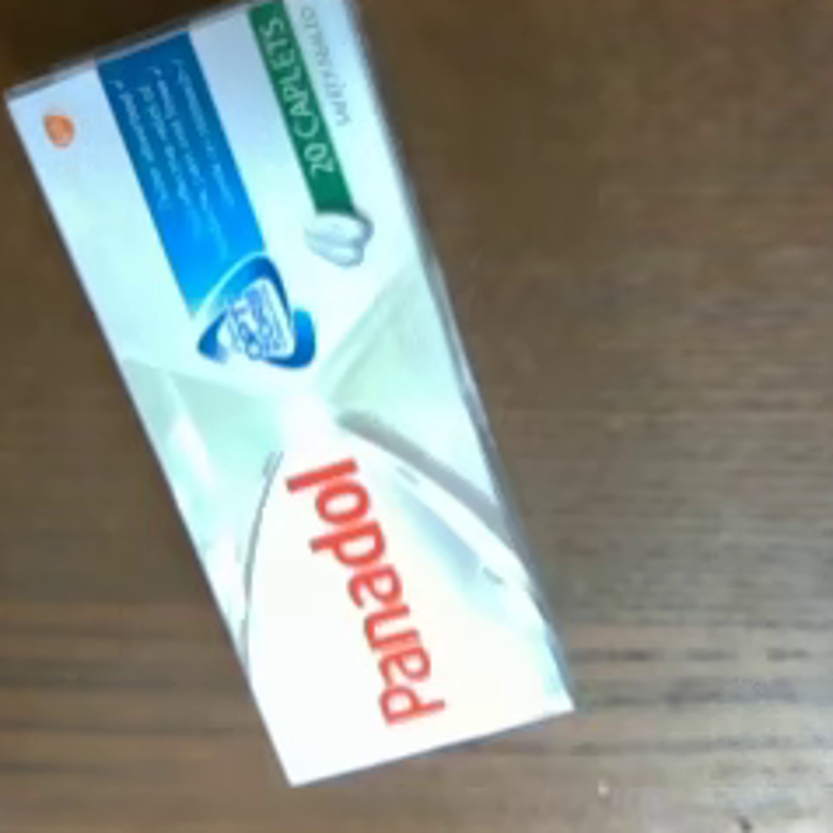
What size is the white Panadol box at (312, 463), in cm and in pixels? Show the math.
Physical size ≈ 12.0 cm
Edges: (173, 33), (406, 753)
Size in pixels = √((406 − 173)² + (753 − 33)²) = 757 px
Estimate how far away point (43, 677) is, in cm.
21.6
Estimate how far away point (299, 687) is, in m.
0.188
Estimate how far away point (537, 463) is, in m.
0.203
